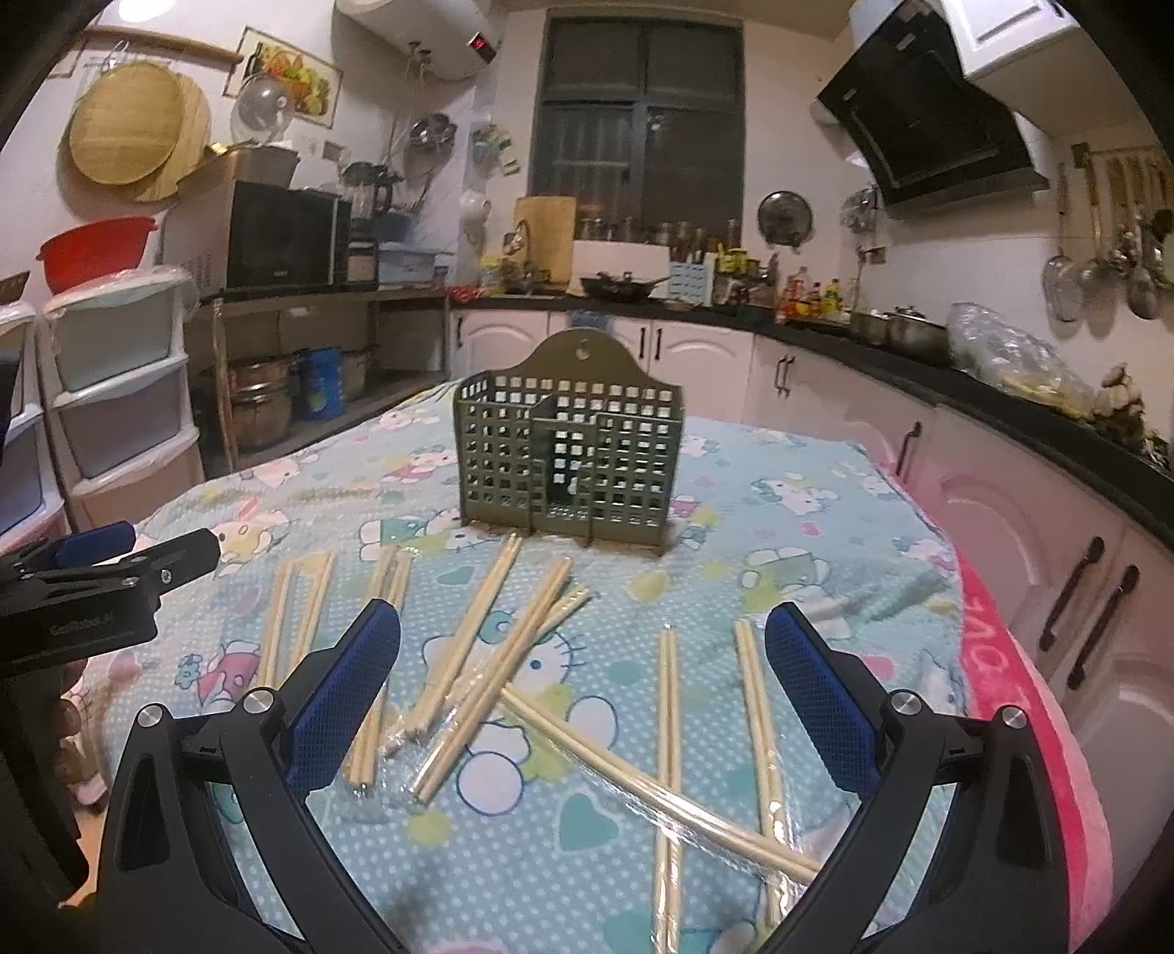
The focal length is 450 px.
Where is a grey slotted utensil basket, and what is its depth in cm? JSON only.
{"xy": [580, 475], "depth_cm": 34.6}
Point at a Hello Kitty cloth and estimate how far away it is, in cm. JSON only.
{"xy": [523, 856], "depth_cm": 13.0}
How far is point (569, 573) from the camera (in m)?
0.312
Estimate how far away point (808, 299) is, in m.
1.719
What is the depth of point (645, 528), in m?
0.354
